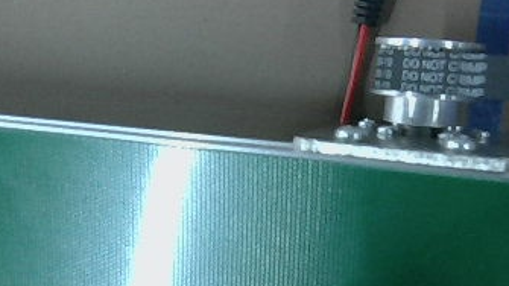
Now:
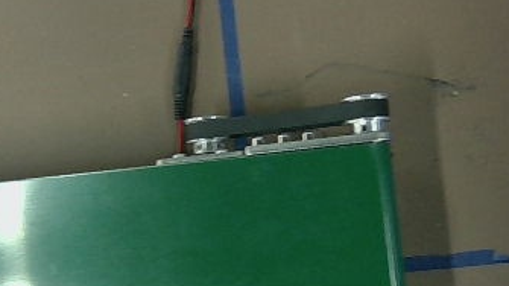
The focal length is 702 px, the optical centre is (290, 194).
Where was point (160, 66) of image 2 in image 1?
out of view
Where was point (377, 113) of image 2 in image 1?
out of view
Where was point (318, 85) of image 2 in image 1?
out of view
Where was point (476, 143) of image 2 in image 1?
out of view
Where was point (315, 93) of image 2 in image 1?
out of view
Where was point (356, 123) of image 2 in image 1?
out of view
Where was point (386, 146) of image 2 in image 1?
out of view
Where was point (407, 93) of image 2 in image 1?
out of view
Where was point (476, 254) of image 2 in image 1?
out of view
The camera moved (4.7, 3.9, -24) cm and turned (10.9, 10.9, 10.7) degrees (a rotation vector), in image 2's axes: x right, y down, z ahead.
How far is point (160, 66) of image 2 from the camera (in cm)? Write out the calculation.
In image 1: out of view, so can't triangulate
Depth by eye ≈ 46.1 cm
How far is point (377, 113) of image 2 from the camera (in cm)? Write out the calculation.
In image 1: out of view, so can't triangulate
Depth by eye ≈ 38.3 cm
